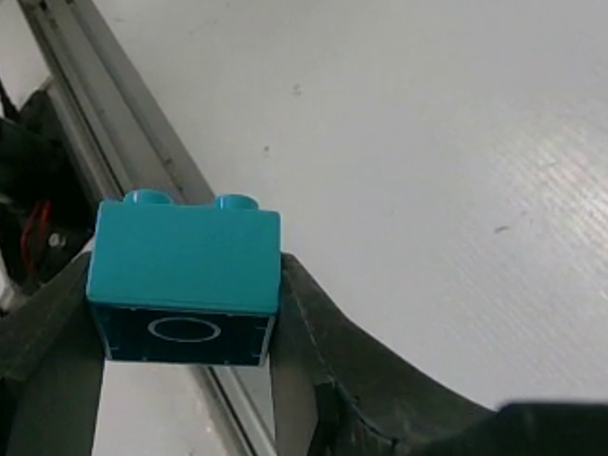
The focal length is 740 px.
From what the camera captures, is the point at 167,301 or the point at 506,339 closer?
the point at 167,301

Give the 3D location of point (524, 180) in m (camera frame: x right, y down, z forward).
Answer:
(0.098, -0.022, 0.340)

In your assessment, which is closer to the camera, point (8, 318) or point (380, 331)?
point (8, 318)

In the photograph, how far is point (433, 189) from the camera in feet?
1.205

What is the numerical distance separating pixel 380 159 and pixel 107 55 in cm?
31.8

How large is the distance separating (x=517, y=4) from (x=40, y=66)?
452mm

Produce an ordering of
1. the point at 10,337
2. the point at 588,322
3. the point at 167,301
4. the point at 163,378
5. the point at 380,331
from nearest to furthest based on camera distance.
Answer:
the point at 10,337
the point at 167,301
the point at 588,322
the point at 380,331
the point at 163,378

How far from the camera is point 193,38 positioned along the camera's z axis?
53.2 centimetres

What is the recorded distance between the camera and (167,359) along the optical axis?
140 millimetres

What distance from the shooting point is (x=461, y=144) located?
36.6 centimetres

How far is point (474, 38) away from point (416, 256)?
117 millimetres

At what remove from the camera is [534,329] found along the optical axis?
318 mm

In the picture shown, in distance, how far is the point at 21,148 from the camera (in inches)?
20.96

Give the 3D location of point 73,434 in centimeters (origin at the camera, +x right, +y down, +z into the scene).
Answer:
(-3.4, 3.1, 10.9)

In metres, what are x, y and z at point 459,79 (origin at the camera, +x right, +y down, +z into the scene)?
(0.078, -0.076, 0.378)

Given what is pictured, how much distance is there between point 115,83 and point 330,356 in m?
0.535

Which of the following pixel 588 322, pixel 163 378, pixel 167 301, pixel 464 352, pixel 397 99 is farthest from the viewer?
pixel 163 378

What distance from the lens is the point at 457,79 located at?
379mm

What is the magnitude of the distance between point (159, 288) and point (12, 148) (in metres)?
0.455

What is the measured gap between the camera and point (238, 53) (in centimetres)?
49.4

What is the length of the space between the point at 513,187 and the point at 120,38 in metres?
0.383

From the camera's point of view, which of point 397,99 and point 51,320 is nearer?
point 51,320

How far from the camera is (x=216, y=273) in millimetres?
121
